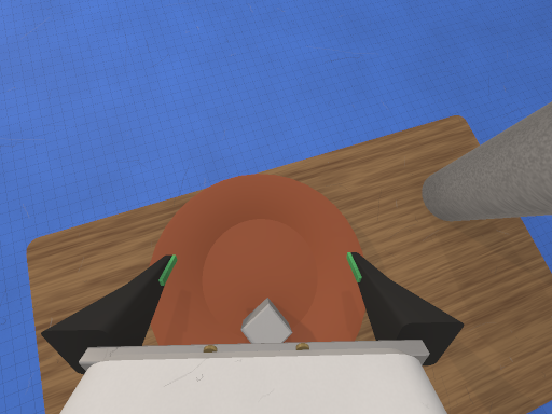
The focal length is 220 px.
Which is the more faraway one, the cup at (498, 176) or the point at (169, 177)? The point at (169, 177).
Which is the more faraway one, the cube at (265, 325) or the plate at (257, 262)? The plate.
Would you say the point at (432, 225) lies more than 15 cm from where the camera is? Yes.
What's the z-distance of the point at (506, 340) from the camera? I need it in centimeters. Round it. Around 18 cm.
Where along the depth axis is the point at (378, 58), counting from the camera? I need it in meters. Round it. Around 0.23 m.
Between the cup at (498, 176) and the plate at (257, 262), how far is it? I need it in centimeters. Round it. Around 17 cm.
